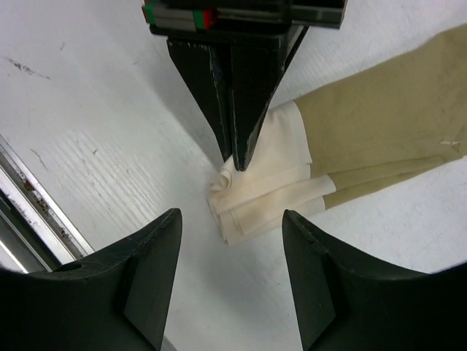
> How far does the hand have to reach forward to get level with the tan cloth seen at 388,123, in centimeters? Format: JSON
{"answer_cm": 8.7}
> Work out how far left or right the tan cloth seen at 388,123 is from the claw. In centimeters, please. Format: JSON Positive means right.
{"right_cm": 12.2}
